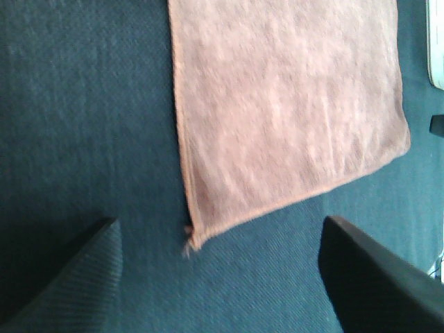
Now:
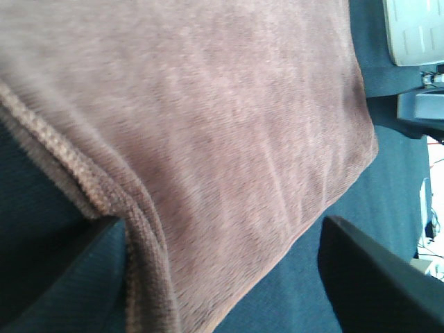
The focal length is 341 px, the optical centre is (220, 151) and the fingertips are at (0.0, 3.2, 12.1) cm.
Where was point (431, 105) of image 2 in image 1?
out of view
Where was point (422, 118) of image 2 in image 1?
out of view
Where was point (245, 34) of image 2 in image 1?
[321, 12]
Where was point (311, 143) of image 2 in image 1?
[357, 116]
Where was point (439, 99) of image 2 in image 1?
out of view
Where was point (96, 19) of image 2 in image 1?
out of view
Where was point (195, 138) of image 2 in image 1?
[281, 72]
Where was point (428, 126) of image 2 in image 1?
out of view
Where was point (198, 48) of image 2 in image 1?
[291, 12]
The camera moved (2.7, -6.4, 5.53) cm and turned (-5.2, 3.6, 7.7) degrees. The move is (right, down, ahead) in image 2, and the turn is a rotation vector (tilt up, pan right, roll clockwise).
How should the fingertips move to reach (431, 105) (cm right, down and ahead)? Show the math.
Match in image 1: out of view, so can't triangulate
Estimated depth ≈ 27.3 cm
Right of the camera ≈ 16.7 cm
Down from the camera ≈ -3.7 cm
Offset = (right, down, depth) - fingertips = (16.7, -3.7, 27.3) - (0.0, 3.2, 12.1) = (16.7, -6.9, 15.2) cm
Would closing now pinch that exact spot? no
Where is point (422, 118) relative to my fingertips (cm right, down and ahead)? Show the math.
Match in image 1: out of view, so can't triangulate
Estimated depth ≈ 27.9 cm
Right of the camera ≈ 16.3 cm
Down from the camera ≈ -2.6 cm
Offset = (right, down, depth) - fingertips = (16.3, -2.6, 27.9) - (0.0, 3.2, 12.1) = (16.3, -5.8, 15.8) cm
Would closing now pinch that exact spot? no
